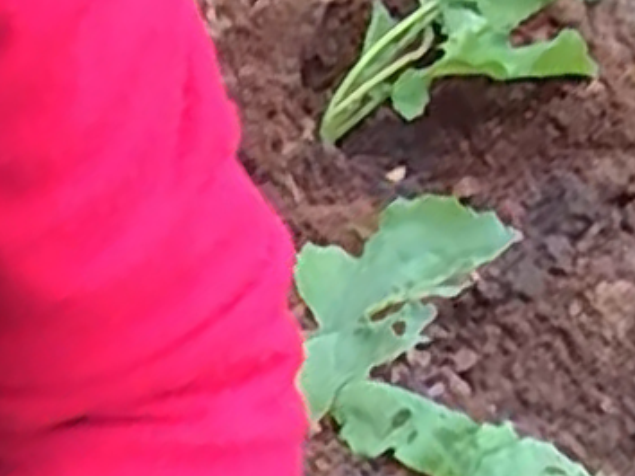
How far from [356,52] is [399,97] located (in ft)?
0.20

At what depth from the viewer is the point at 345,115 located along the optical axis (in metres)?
0.80

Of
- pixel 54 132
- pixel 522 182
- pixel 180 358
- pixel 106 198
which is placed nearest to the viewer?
pixel 54 132

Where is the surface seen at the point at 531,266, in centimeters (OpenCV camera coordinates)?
(11.0, 1.5, 63.6)

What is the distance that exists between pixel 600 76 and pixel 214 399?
0.52 meters

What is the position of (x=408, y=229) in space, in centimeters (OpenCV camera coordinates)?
(3.5, -0.4, 47.4)

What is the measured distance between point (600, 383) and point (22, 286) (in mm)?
423

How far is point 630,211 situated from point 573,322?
77 millimetres

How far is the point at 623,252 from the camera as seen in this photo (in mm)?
637

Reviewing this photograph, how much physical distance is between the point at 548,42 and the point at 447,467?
329 mm

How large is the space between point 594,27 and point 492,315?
10.32 inches

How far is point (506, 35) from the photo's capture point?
0.77 m

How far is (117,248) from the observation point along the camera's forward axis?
25.1 cm

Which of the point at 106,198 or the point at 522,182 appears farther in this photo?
the point at 522,182

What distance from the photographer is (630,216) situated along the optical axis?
2.140 ft

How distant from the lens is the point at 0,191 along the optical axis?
21.1 cm

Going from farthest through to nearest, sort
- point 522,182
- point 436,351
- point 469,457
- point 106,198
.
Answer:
point 522,182, point 436,351, point 469,457, point 106,198

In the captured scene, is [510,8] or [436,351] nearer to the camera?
[436,351]

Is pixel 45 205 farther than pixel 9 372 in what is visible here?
No

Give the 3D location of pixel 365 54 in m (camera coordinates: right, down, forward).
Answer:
(0.030, -0.117, 0.785)

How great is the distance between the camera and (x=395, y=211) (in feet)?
1.59

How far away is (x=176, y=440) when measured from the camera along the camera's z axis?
0.29 metres

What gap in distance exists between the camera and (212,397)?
29.4 centimetres
